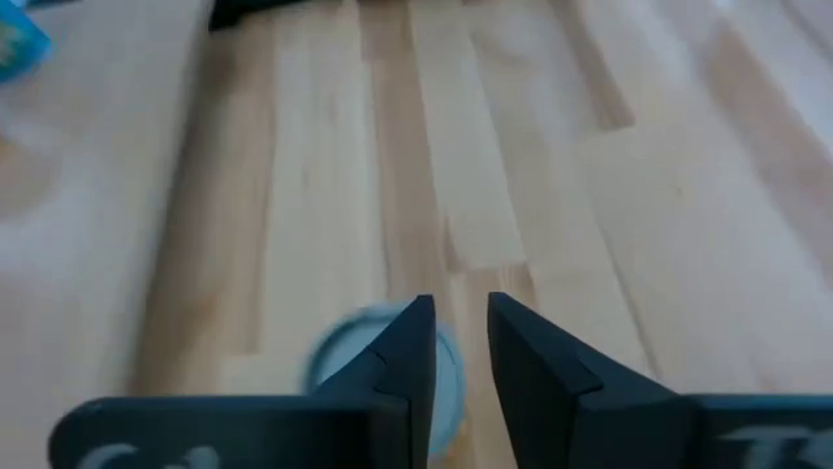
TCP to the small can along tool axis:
24.3 cm
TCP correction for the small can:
30.4 cm left and 8.7 cm up
